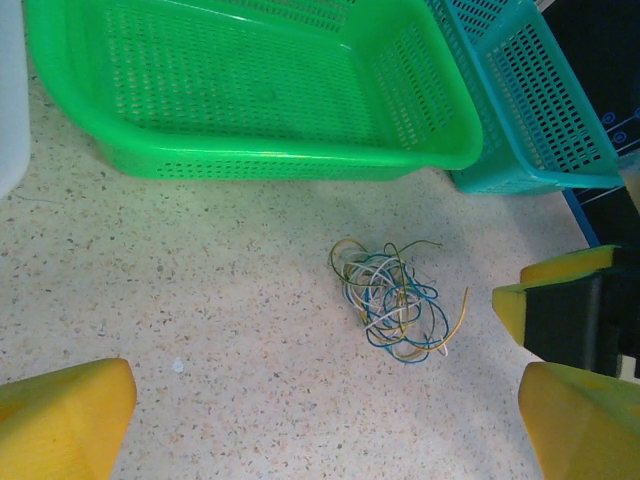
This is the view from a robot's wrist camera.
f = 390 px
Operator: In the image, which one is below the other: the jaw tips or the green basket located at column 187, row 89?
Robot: the jaw tips
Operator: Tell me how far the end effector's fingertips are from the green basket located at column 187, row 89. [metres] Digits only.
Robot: 0.330
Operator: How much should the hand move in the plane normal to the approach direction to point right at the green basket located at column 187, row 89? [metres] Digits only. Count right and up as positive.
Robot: (-0.126, 0.035)
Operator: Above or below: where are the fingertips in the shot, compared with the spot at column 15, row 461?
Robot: above
